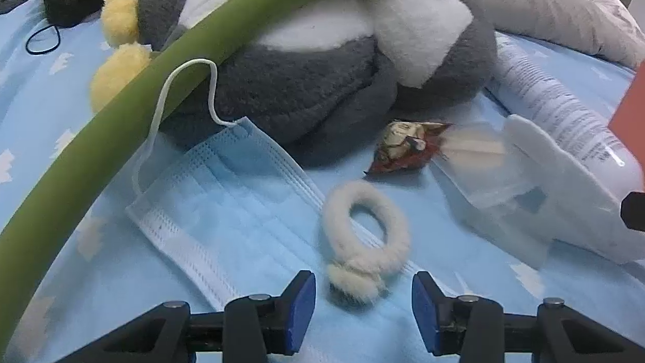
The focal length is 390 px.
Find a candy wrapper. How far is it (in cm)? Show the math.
Pixel: (407, 144)
Edges: (408, 121), (408, 169)
Size in pixels = 169 - 121 = 48 px
Actual size ≈ 3.2 cm
Depth = focal length × actual size / size in pixels = 390 × 3.2 / 48 = 26.0 cm
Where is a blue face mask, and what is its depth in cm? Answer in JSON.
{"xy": [234, 212], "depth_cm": 20.2}
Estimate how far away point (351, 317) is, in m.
0.18
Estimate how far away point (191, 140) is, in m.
0.20
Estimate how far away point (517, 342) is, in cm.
9.5
